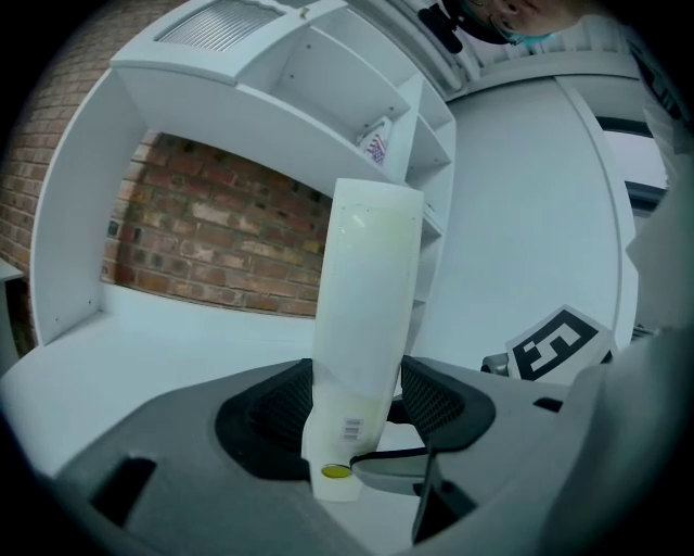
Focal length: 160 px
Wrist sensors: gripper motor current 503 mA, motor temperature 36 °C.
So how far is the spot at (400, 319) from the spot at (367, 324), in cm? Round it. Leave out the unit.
2
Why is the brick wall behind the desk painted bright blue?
It isn't blue; it's reddish-brown.
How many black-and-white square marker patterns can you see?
One
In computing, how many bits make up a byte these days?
Eight bits
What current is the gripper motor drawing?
The gripper motor is drawing 503 mA.
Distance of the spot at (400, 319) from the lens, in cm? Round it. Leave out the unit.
9
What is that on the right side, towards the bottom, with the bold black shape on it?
A card with a black-and-white marker
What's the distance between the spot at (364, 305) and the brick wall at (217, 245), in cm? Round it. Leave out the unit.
52
